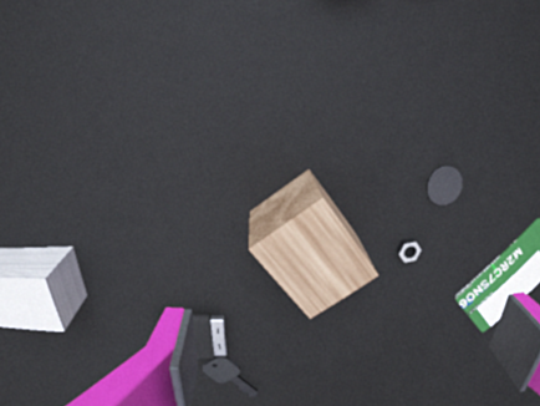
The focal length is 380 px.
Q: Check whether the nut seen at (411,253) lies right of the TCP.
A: yes
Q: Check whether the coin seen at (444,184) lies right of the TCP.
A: yes
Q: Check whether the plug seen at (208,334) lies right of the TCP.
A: no
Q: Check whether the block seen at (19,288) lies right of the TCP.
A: no
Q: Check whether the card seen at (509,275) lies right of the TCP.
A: yes
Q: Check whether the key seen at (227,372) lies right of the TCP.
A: no
